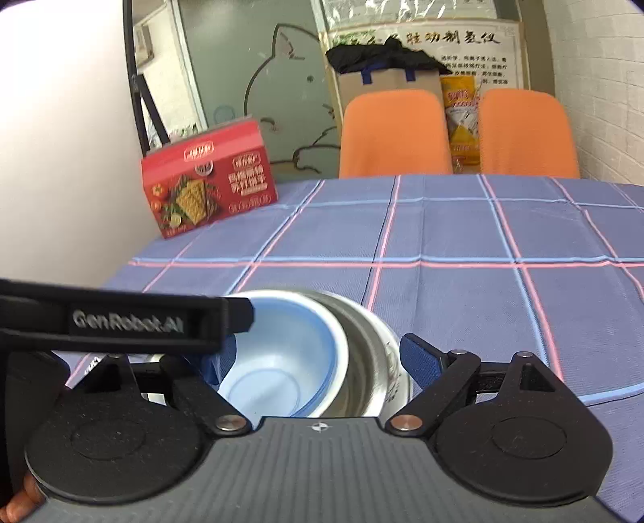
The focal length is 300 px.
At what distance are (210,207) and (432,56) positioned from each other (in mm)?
1182

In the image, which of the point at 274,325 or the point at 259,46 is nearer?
the point at 274,325

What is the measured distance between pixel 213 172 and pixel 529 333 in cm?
48.9

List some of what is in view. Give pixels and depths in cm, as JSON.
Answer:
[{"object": "steel bowl", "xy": [370, 354], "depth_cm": 15.0}, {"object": "blue-lined bowl", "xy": [282, 362], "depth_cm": 19.5}]

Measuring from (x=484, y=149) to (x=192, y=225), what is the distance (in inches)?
32.86

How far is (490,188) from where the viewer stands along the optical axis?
16.64 inches

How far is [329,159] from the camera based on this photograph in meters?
1.516

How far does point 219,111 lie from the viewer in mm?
1508

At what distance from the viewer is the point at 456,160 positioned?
1102mm

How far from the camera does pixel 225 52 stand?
1282mm

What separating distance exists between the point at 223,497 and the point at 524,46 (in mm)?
1549

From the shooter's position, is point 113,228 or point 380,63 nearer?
point 113,228

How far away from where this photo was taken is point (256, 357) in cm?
19.8

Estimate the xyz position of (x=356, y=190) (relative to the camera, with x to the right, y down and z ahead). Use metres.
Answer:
(0.058, -0.122, 0.502)

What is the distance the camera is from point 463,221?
353mm

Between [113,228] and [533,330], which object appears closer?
[533,330]

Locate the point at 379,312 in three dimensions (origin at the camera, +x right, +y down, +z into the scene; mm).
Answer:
(49, 43, 253)

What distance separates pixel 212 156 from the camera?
1.508 feet
